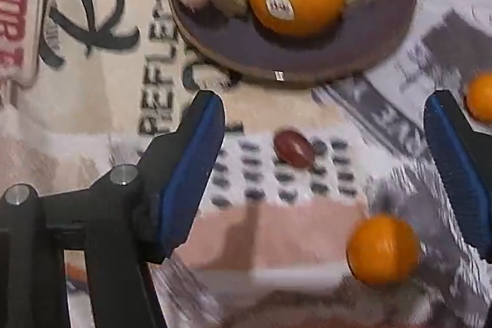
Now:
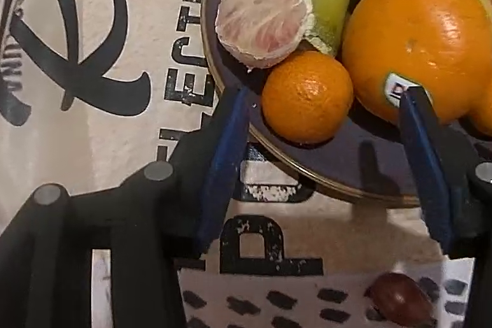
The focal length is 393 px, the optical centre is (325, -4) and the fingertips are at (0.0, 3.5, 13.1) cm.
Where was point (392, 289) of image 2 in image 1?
[289, 142]
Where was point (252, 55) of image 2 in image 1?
out of view
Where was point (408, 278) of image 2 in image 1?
[301, 135]
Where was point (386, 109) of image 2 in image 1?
[272, 21]
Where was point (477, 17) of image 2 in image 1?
out of view
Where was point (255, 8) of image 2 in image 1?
out of view
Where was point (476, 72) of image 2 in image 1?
out of view
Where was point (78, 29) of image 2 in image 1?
[94, 10]
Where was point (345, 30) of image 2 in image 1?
out of view
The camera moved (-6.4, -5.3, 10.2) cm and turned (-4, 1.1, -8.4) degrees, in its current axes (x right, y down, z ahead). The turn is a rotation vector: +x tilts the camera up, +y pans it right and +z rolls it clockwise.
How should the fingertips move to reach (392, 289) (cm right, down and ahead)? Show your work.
Match in image 1: (289, 142)
Lens distortion: too large to triangulate
Depth by eye ≈ 11.9 cm
Right of the camera ≈ 2.6 cm
Down from the camera ≈ 11.3 cm
From the fingertips = (right, down, depth) − fingertips = (2.6, 11.3, 11.9) − (0.0, 3.5, 13.1) = (2.6, 7.8, -1.2) cm
Between the fingers? no
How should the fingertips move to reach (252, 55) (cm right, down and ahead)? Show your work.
Match in image 1: out of view, so can't triangulate
Depth by eye ≈ 14.1 cm
Right of the camera = (x − centre x) × depth ÷ focal length = (252 − 325) × 14.1 ÷ 393 = -2.6 cm
Down from the camera = (y − centre y) × depth ÷ focal length = (55 − (-4)) × 14.1 ÷ 393 = 2.1 cm
From the fingertips = (right, down, depth) − fingertips = (-2.6, 2.1, 14.1) − (0.0, 3.5, 13.1) = (-2.6, -1.4, 1.0) cm
Between the fingers? maybe
